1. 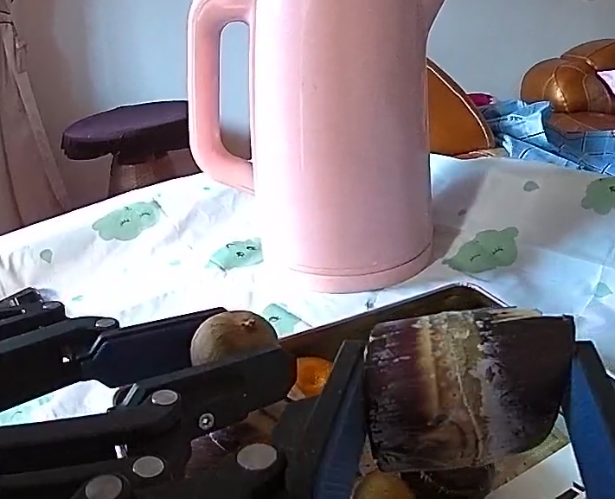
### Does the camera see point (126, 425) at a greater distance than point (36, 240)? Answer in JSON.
{"value": false}

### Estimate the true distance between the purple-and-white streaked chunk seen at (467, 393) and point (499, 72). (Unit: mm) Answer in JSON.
{"value_mm": 2728}

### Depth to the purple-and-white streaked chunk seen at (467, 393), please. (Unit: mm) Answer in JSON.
{"value_mm": 102}

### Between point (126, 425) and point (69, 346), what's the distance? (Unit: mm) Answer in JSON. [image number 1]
{"value_mm": 56}

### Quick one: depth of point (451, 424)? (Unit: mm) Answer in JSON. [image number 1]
{"value_mm": 102}

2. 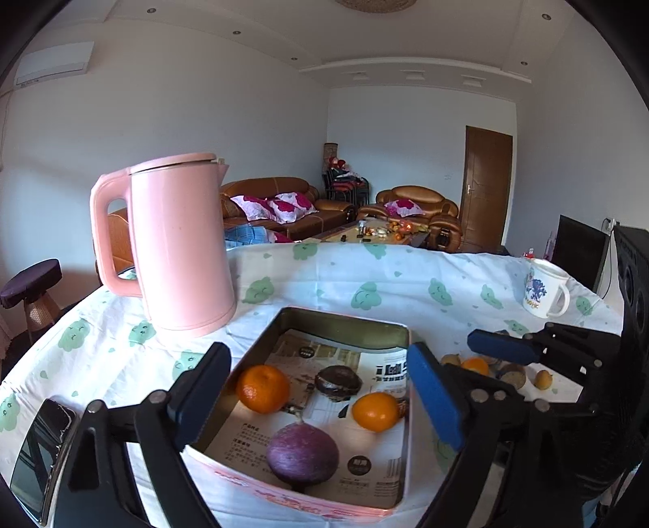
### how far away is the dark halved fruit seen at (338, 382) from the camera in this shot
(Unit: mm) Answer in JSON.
{"value_mm": 204}

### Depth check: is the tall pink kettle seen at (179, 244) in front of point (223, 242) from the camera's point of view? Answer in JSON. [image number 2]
{"value": true}

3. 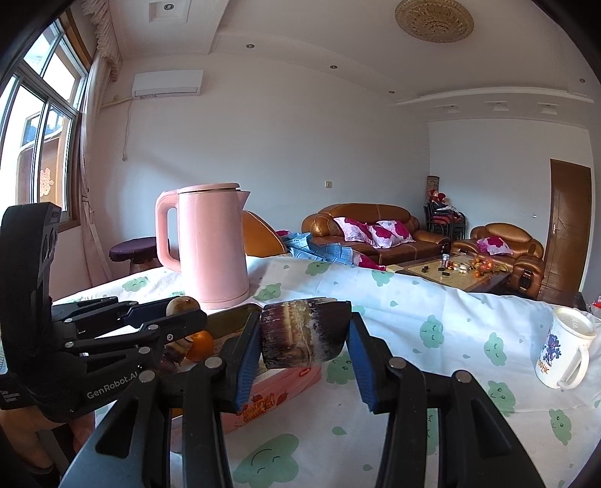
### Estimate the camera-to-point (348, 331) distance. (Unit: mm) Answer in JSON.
{"value_mm": 108}

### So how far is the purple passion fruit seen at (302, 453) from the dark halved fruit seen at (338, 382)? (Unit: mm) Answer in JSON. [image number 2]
{"value_mm": 87}

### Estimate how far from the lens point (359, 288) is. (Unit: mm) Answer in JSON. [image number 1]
{"value_mm": 380}

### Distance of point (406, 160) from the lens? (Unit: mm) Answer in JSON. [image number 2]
{"value_mm": 3757}

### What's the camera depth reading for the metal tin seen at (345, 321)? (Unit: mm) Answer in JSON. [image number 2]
{"value_mm": 279}

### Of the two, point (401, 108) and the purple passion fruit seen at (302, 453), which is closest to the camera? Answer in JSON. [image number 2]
{"value": "purple passion fruit seen at (302, 453)"}

